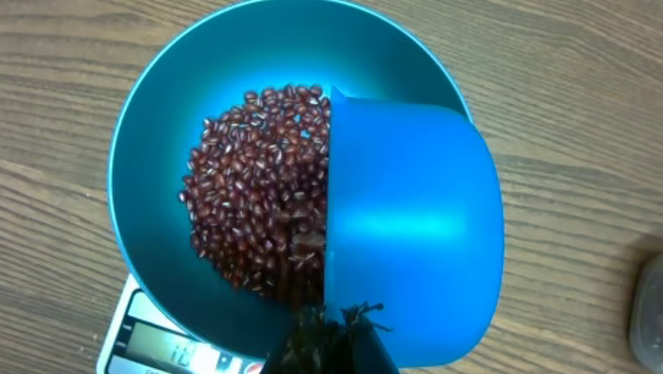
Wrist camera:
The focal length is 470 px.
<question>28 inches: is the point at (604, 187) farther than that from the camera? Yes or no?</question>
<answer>no</answer>
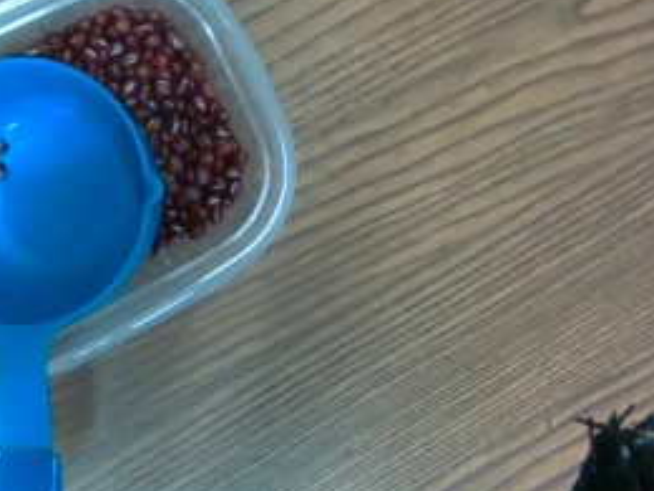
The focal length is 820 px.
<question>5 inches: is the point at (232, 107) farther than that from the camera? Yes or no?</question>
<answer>yes</answer>
